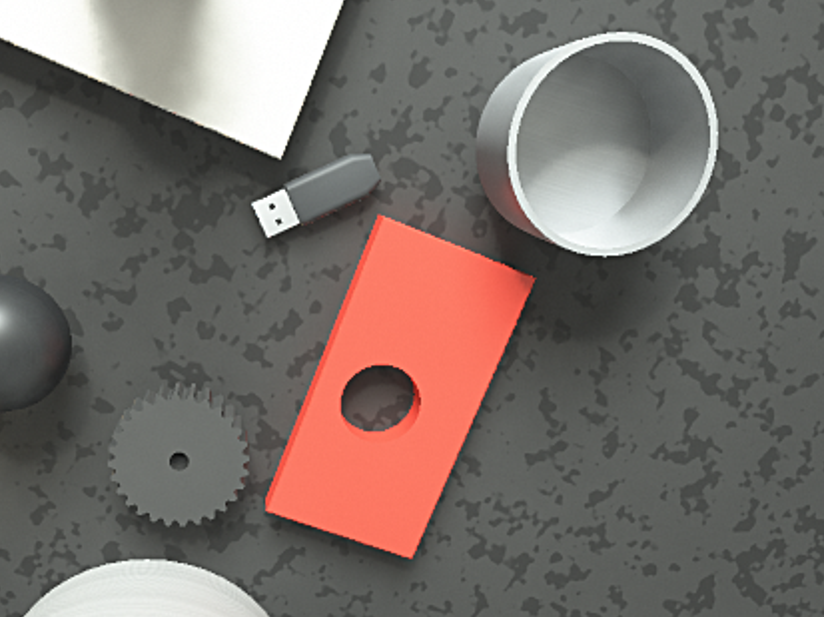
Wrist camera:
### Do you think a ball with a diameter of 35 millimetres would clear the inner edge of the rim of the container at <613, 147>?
yes

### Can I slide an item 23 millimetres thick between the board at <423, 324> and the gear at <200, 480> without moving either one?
no

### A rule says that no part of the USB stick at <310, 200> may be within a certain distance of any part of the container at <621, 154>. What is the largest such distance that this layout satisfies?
about 33 millimetres

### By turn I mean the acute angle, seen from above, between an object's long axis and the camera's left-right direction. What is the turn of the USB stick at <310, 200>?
about 23 deg

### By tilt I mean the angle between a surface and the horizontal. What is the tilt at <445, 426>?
about 0 deg

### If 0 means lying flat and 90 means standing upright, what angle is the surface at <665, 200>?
about 89 deg

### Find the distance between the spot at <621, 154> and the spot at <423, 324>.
about 87 millimetres

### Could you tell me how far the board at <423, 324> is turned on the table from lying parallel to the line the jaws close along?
about 69 deg

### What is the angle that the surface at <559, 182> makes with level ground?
about 0 deg

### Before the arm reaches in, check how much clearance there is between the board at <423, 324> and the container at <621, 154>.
about 13 millimetres

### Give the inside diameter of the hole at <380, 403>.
about 28 millimetres

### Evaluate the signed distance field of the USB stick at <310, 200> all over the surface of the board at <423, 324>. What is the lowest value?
about 8 millimetres

